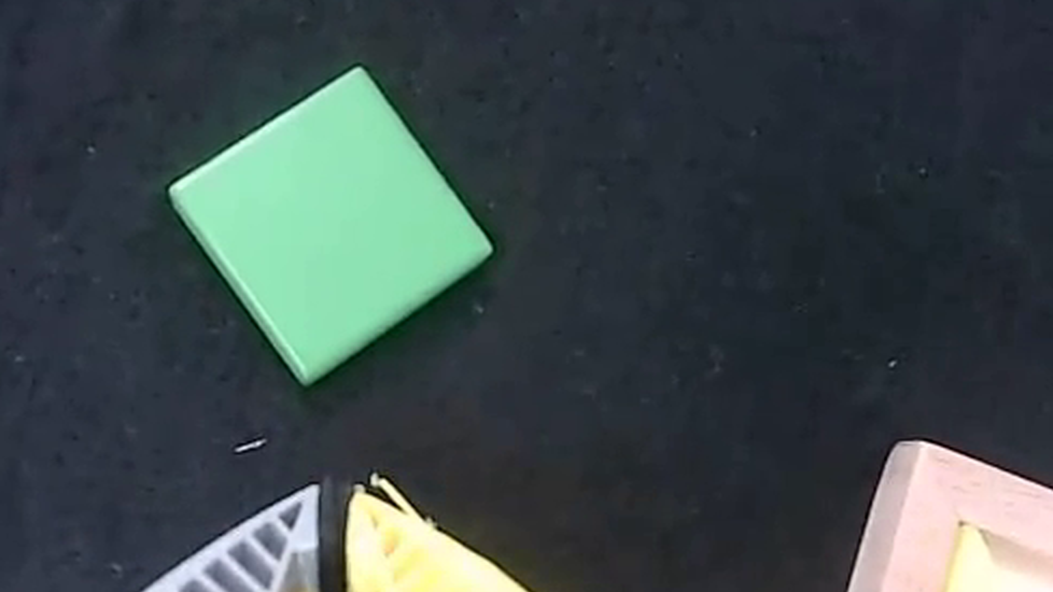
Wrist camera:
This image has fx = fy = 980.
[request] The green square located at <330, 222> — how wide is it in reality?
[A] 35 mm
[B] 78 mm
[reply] A
